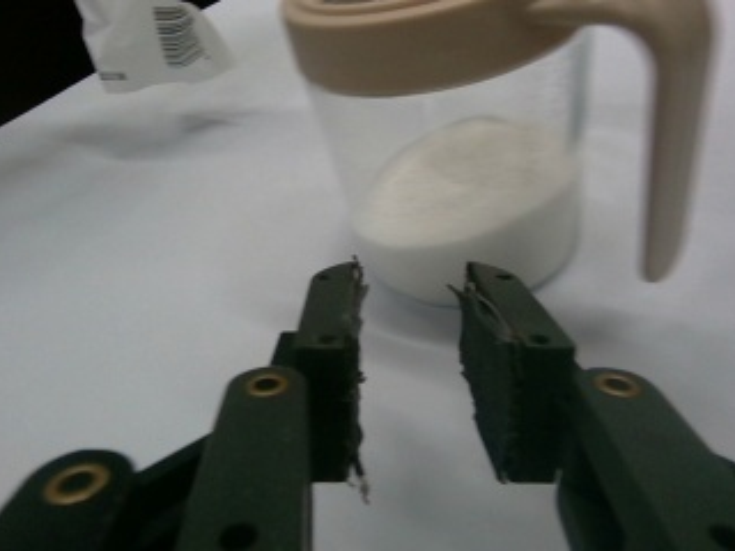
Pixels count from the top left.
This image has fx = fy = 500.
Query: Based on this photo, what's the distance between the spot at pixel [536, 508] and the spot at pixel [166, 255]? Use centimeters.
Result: 18.1
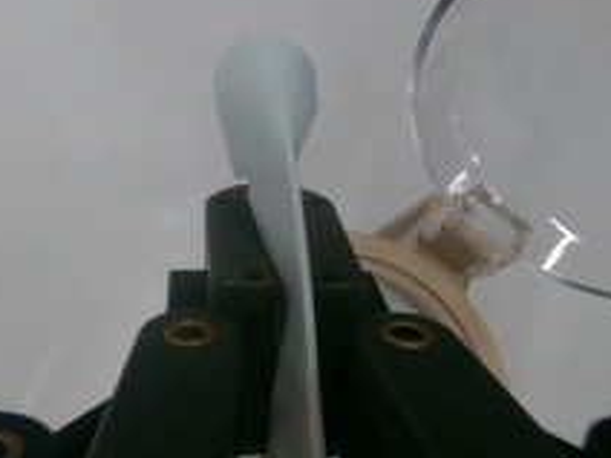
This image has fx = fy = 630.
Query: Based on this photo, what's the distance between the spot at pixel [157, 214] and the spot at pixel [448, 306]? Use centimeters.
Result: 12.4
